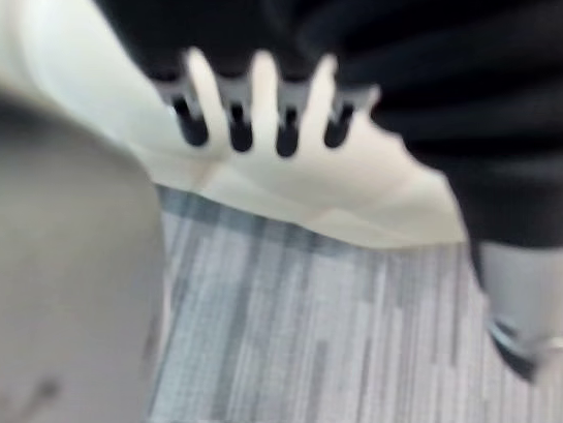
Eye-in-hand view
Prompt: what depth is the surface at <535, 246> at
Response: about 11.9 centimeters

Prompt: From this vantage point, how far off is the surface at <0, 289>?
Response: about 10.0 centimeters

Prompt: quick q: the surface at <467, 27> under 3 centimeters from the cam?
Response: nope

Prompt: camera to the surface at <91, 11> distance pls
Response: about 21.2 centimeters

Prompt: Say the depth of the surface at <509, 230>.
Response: about 11.6 centimeters

